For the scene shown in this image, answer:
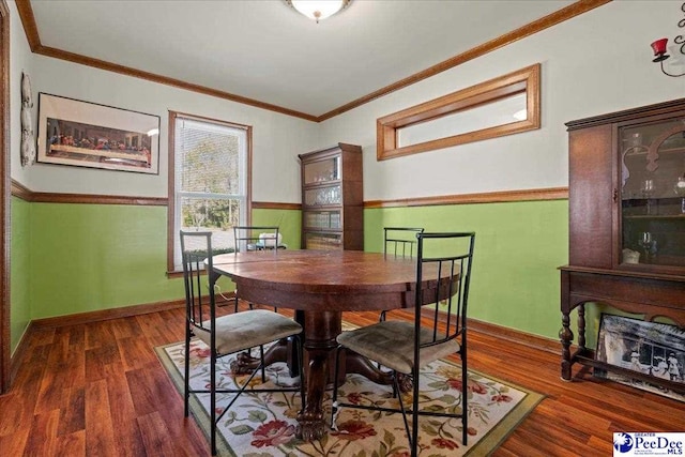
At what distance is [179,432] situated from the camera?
154cm

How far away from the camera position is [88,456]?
138cm

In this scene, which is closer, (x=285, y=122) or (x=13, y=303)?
(x=13, y=303)

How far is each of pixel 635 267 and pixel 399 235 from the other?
6.71ft

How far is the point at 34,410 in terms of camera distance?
67.2 inches

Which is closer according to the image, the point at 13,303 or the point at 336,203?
the point at 13,303

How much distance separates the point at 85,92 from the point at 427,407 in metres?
3.89

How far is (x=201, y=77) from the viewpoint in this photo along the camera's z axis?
11.6 feet

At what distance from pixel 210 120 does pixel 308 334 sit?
317 cm

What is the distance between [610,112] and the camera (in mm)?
2107

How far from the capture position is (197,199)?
386 centimetres

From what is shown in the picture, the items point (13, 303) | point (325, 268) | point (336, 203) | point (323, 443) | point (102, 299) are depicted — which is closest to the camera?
point (323, 443)

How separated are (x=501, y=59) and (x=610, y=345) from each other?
7.52ft

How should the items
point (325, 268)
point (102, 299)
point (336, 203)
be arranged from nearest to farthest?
point (325, 268) < point (102, 299) < point (336, 203)

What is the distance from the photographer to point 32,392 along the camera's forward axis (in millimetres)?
1884

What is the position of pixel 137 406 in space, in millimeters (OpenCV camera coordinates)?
(-1080, 936, 1758)

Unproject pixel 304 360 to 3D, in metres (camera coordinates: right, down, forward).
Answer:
(-0.20, 0.68, 1.73)

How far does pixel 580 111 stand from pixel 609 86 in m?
0.21

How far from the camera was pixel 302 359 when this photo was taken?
1.78 metres

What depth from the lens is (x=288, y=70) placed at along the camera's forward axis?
3.37m

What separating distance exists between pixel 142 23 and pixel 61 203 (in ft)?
5.80

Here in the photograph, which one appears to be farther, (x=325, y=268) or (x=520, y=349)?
(x=520, y=349)

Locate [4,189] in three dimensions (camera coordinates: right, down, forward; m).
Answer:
(-1.93, -0.22, 1.90)
